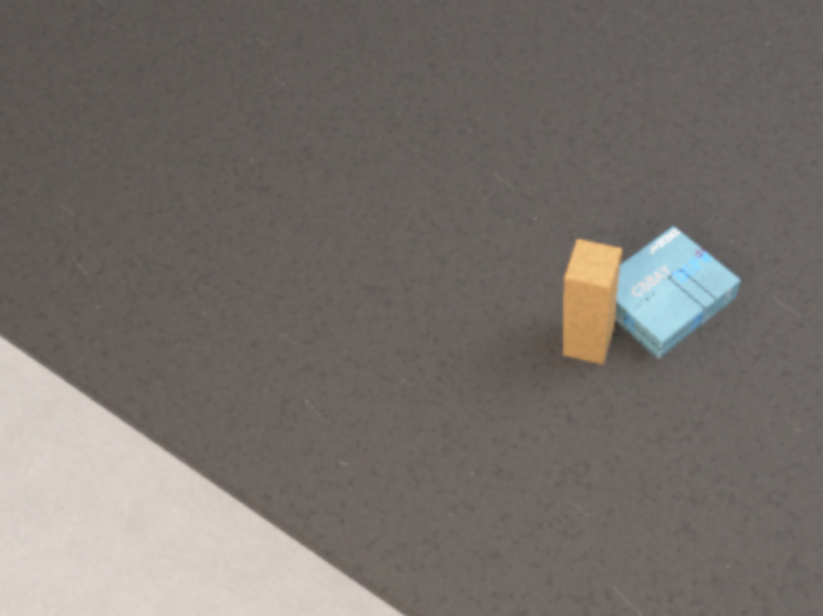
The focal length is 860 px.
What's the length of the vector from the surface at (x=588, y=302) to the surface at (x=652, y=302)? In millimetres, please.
76

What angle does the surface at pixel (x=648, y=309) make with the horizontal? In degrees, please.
0

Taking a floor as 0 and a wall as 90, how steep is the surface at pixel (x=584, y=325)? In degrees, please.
90

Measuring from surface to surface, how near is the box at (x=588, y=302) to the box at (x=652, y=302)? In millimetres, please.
6

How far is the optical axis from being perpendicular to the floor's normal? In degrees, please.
55

